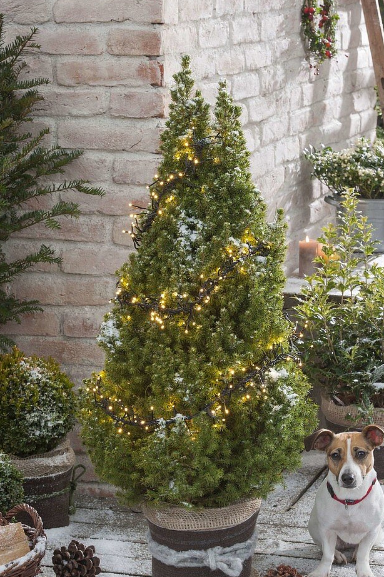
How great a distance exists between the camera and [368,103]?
217 inches

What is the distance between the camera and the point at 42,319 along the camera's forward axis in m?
3.42

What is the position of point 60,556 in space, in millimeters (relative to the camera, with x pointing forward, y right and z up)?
(2801, -436, -893)

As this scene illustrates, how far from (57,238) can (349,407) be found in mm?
1373

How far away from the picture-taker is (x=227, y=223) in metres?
2.56

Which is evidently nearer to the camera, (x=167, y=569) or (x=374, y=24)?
(x=167, y=569)

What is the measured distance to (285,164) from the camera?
4218mm

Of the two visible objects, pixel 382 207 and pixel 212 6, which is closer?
pixel 212 6

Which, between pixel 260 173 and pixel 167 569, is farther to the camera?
pixel 260 173

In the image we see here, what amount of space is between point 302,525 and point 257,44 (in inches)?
83.3

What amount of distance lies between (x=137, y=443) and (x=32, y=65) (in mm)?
1533

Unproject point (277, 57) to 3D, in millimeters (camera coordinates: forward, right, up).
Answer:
(4065, 410, 1112)

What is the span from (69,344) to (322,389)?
1.12 meters

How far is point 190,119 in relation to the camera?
2.63 m

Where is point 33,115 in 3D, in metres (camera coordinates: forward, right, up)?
(3.30, -0.62, 0.67)

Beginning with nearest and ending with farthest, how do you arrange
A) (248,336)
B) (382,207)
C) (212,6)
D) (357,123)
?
(248,336) < (212,6) < (382,207) < (357,123)

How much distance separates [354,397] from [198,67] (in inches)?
59.3

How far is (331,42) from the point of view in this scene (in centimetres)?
452

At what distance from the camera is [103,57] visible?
314 centimetres

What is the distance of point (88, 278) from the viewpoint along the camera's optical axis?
3.33m

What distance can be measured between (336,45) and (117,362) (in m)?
2.78

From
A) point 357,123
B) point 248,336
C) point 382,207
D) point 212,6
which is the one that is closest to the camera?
point 248,336

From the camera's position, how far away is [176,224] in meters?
2.59
